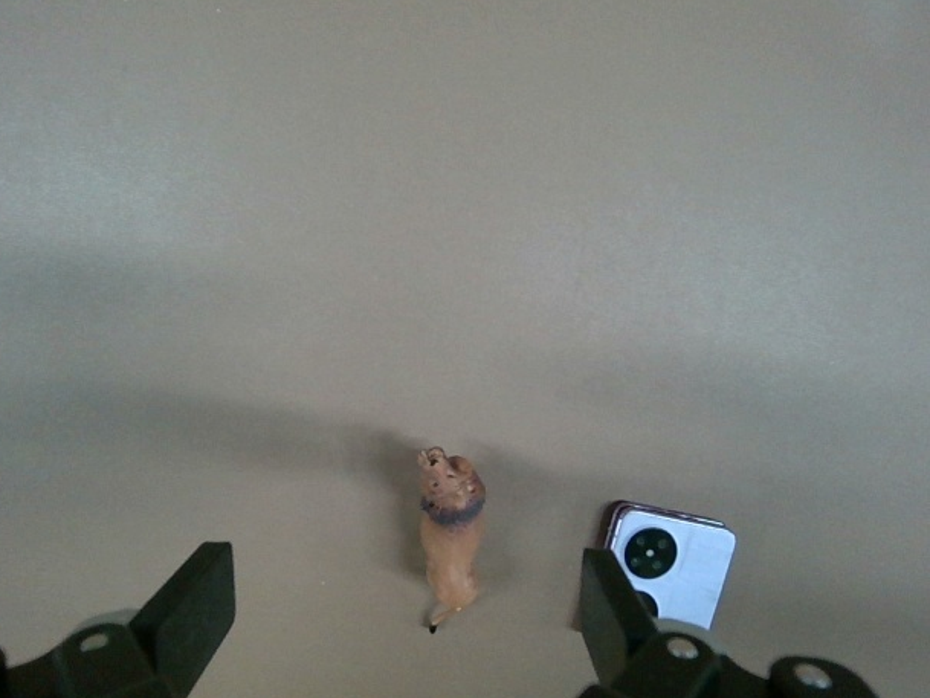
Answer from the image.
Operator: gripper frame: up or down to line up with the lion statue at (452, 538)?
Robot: down
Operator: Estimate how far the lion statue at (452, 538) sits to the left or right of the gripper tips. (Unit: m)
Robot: right 0.013 m
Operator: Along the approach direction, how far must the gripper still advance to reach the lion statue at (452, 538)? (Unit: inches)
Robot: approximately 4.9 in
